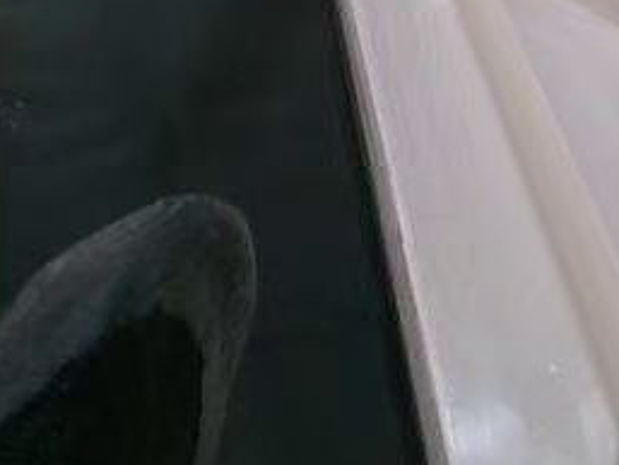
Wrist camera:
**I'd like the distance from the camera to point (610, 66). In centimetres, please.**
approx. 32cm

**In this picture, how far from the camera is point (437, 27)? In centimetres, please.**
approx. 34cm

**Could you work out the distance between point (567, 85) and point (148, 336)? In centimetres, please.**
approx. 25cm

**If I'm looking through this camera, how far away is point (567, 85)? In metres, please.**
approx. 0.31m

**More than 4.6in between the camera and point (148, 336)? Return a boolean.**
false

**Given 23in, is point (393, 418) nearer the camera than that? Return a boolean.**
true

